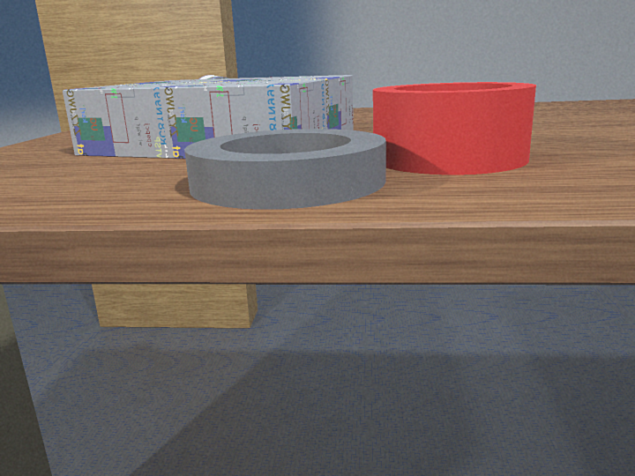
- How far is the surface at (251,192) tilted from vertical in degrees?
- 0°
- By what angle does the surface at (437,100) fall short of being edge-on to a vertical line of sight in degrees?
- 0°
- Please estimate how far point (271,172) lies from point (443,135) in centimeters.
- 11.5 cm
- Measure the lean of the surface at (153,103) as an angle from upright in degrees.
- 0°
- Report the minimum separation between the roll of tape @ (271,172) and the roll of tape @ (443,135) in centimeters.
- 1.2 cm
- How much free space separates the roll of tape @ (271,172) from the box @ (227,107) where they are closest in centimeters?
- 0.5 cm
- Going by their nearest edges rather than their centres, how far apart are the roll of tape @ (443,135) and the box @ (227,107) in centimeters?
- 5.2 cm
